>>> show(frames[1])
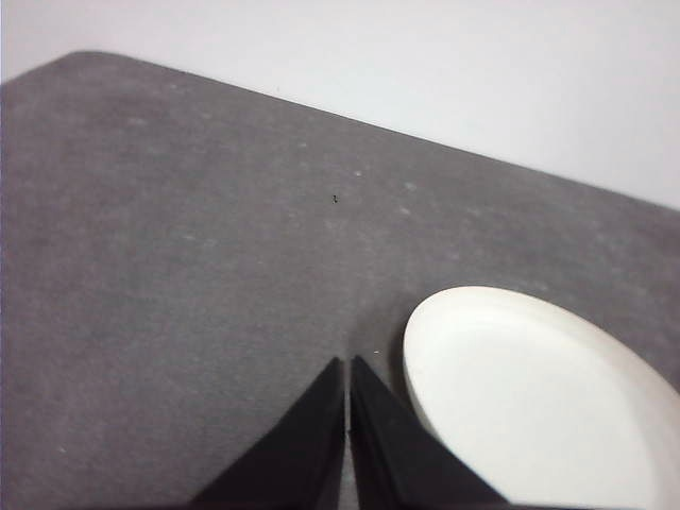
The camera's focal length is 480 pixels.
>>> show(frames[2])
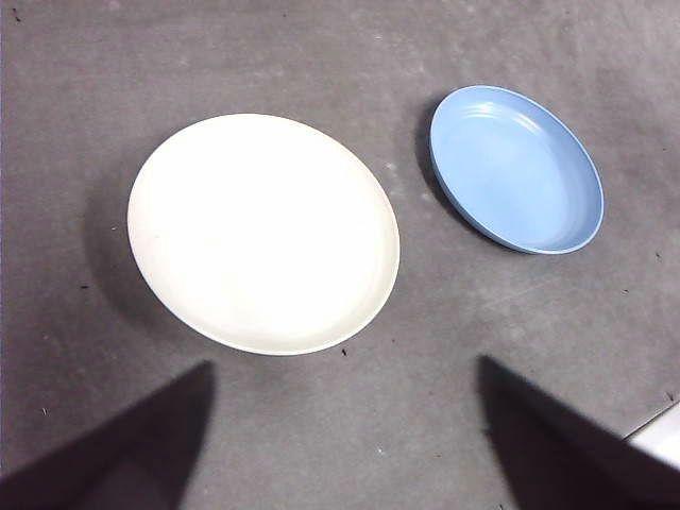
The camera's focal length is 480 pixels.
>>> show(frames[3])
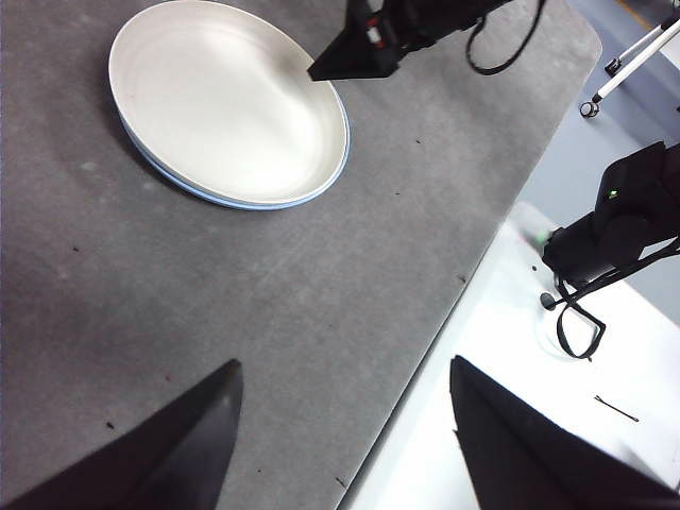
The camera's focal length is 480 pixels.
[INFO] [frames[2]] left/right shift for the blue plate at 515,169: Right: 17.5 centimetres.
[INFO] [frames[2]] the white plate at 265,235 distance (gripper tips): 27.0 centimetres.
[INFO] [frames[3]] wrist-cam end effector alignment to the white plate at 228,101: Left: 10.8 centimetres; up: 4.9 centimetres.
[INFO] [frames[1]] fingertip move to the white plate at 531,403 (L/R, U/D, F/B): Right: 11.8 centimetres; down: 12.8 centimetres; forward: 15.6 centimetres.
